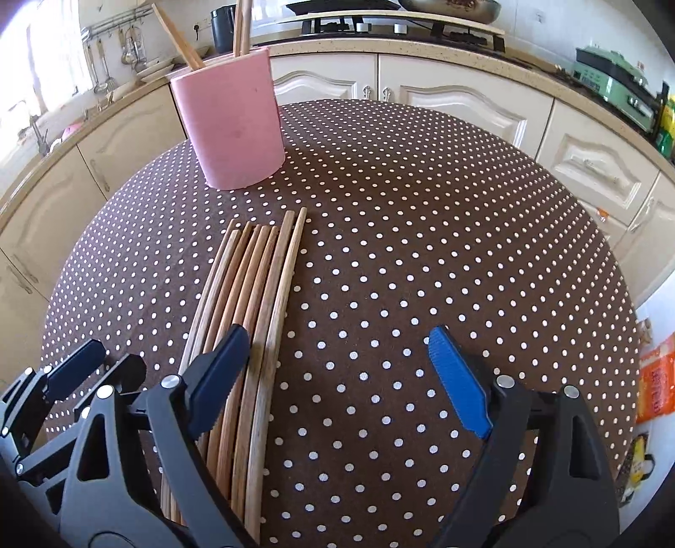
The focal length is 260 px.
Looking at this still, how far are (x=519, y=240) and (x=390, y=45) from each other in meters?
0.515

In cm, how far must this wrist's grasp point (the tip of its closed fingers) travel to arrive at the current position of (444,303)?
5.8

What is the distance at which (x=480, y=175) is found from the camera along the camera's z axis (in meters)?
0.206

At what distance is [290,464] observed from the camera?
0.086 m

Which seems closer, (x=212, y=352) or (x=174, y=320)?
(x=212, y=352)

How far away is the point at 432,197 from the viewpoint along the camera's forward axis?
0.616 feet

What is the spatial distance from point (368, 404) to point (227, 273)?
108 millimetres

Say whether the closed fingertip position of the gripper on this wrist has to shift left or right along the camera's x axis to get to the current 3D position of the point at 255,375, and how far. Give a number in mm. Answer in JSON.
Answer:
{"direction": "left", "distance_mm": 41}

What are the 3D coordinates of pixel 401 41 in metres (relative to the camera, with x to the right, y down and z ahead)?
(0.133, -0.464, 0.395)

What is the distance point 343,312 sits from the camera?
134 millimetres

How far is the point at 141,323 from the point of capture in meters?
0.132

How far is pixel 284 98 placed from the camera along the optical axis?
2.048ft

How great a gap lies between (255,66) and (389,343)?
0.671 ft

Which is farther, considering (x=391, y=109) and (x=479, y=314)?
(x=391, y=109)

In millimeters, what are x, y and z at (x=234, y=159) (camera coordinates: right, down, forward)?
(-85, -82, 189)

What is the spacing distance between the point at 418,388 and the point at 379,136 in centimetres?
24.2

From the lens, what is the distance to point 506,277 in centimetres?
13.9

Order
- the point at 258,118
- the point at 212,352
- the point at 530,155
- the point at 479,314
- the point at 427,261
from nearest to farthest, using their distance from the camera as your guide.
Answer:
the point at 212,352 < the point at 479,314 < the point at 427,261 < the point at 258,118 < the point at 530,155

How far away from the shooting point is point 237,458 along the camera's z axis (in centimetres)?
8.4

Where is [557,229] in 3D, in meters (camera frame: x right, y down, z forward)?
(0.186, -0.026, 0.163)

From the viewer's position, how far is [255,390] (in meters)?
0.106

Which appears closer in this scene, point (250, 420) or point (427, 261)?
point (250, 420)

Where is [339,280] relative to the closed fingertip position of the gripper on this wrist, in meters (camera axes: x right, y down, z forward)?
(-0.001, -0.025, 0.017)

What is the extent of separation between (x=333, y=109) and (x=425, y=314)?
0.988 ft

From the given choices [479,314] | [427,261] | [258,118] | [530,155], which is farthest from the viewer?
[530,155]

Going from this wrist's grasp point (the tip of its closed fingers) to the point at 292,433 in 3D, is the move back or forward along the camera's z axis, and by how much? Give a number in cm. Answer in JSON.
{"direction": "back", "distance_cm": 3.3}

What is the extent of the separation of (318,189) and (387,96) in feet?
1.558
